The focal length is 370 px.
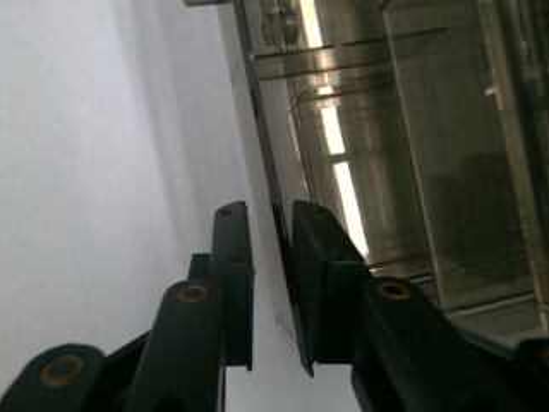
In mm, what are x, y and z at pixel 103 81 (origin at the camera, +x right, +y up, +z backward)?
(-67, 49, -139)

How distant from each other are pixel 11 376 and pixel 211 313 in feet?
0.40

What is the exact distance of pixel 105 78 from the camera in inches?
5.49

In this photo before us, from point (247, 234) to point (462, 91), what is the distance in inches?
4.85

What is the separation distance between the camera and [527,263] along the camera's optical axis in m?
0.16

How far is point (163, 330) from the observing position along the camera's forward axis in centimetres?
5.9

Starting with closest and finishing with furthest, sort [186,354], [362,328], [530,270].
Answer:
1. [186,354]
2. [362,328]
3. [530,270]

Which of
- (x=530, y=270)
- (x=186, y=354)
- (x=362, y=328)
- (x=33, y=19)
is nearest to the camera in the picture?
(x=186, y=354)

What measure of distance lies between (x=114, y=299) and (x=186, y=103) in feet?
0.27

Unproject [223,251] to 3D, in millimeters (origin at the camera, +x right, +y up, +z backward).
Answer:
(-11, -10, -80)

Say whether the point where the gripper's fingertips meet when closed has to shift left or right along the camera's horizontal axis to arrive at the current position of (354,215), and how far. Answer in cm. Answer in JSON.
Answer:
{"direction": "right", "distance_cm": 3.5}

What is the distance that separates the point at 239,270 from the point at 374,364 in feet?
0.10

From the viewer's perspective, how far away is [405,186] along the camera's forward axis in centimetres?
16.3

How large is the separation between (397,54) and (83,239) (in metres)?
0.15

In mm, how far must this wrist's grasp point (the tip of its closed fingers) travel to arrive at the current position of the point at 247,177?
43

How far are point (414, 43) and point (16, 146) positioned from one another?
0.17 metres

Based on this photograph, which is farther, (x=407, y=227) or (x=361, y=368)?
(x=407, y=227)

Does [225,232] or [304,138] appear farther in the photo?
[304,138]

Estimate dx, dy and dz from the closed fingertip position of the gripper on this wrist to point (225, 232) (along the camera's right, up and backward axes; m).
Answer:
(-0.009, 0.002, 0.024)

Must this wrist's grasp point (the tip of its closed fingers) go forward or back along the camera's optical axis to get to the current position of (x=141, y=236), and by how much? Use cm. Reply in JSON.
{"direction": "forward", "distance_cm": 2.9}

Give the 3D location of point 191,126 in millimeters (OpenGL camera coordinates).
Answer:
(-33, 32, -146)

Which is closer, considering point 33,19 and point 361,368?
point 361,368

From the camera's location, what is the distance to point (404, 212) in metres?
0.16

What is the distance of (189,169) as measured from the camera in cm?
14.5

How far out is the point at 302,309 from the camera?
89mm

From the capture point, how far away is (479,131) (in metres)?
0.16

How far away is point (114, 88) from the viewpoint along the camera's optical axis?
140 millimetres
